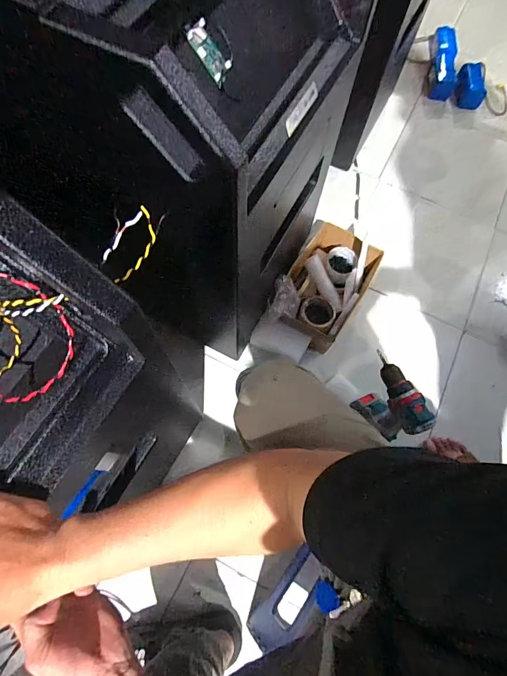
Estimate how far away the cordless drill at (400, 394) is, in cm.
81.1
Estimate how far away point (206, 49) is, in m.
0.561
